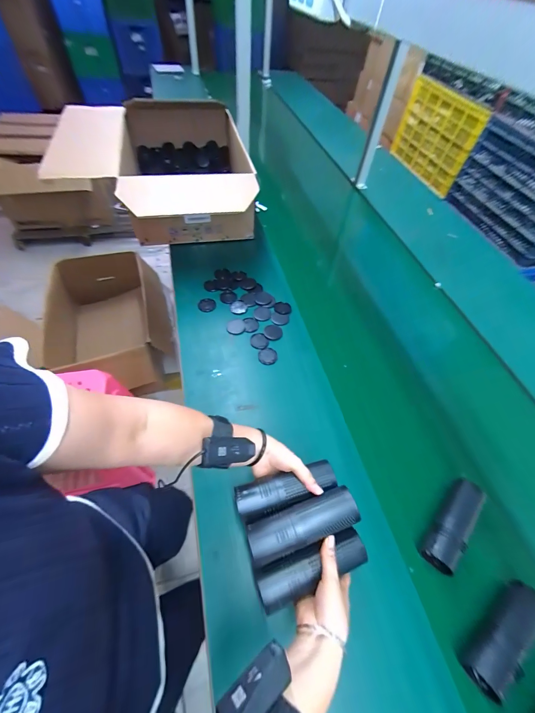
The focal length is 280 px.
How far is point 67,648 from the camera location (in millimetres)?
186

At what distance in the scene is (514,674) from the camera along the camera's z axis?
0.397m

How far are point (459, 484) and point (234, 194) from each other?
95.1cm

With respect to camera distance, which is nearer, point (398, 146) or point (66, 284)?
point (66, 284)

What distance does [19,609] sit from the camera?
0.165 meters

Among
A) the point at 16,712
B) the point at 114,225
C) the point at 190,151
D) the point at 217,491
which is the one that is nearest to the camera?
the point at 16,712

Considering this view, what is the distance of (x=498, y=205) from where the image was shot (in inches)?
57.98

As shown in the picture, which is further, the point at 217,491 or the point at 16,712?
the point at 217,491

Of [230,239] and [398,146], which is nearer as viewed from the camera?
[230,239]

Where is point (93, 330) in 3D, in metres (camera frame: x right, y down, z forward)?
(-0.974, -0.144, 1.594)

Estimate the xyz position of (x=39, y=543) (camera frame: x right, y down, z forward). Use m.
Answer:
(-0.152, 0.125, 0.189)

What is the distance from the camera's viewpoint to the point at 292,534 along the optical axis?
0.406 metres

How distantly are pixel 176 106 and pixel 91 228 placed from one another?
1375 mm

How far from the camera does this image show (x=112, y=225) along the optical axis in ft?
6.678

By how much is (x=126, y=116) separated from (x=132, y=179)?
0.528 metres

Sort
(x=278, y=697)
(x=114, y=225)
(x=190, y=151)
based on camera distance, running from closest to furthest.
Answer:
(x=278, y=697) < (x=190, y=151) < (x=114, y=225)

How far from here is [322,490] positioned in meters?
0.436

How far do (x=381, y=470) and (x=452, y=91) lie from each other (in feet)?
7.223

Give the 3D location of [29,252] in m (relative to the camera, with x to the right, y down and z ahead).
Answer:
(-1.733, -0.756, 2.070)

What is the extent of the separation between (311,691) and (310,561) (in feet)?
0.413

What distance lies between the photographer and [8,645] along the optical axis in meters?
0.156

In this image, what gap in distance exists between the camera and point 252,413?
0.647m

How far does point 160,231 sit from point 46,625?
0.968 metres
